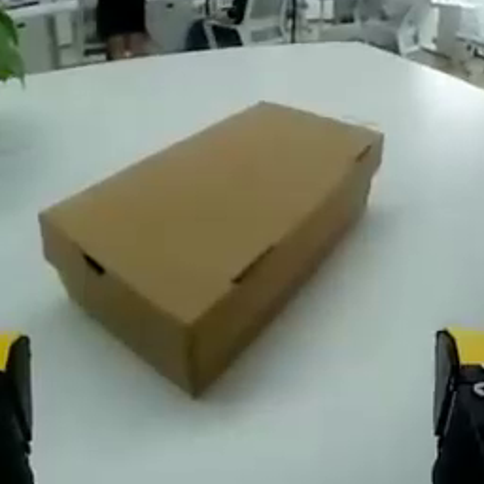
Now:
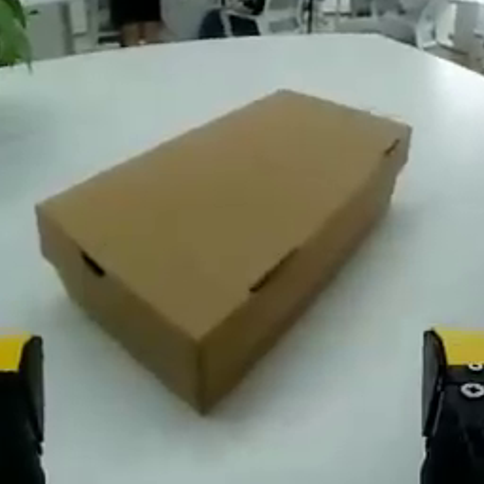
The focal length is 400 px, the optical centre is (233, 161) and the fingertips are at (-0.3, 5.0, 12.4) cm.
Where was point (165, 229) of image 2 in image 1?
[157, 232]
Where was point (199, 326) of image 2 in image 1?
[190, 311]
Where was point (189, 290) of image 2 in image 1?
[180, 282]
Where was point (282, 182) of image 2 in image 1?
[261, 187]
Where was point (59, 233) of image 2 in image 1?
[62, 237]
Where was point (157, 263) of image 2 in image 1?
[151, 261]
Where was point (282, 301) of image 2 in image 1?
[264, 293]
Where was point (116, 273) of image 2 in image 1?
[115, 270]
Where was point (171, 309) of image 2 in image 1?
[164, 299]
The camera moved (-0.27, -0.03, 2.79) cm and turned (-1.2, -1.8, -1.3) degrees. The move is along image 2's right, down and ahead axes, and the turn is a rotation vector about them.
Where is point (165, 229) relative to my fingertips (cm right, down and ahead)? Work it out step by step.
Match in image 1: (157, 232)
Lens distortion: small
With the camera's turn undone = (157, 232) rotated by (1.2, 1.8, 1.3) degrees = (169, 221)
Shift in y = 221 - 229 = -8 px, too small to triangulate
Depth by eye ≈ 23.1 cm
Right of the camera = (x - centre x) × depth / focal length = (165 - 233) × 23.1 / 400 = -3.9 cm
Down from the camera = (y - centre y) × depth / focal length = (229 - 161) × 23.1 / 400 = 3.9 cm
Offset = (right, down, depth) - fingertips = (-3.9, 3.9, 23.1) - (-0.3, 5.0, 12.4) = (-3.6, -1.1, 10.7) cm
Between the fingers? no
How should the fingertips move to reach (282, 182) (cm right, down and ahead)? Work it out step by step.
Match in image 1: (261, 187)
Lens distortion: small
With the camera's turn undone = (261, 187) rotated by (1.2, 1.8, 1.3) degrees = (273, 179)
Shift in x = 273 - 282 = -9 px, too small to triangulate
Depth by eye ≈ 27.5 cm
Right of the camera = (x - centre x) × depth / focal length = (282 - 233) × 27.5 / 400 = 3.4 cm
Down from the camera = (y - centre y) × depth / focal length = (182 - 161) × 27.5 / 400 = 1.4 cm
Offset = (right, down, depth) - fingertips = (3.4, 1.4, 27.5) - (-0.3, 5.0, 12.4) = (3.7, -3.6, 15.1) cm
Between the fingers? no
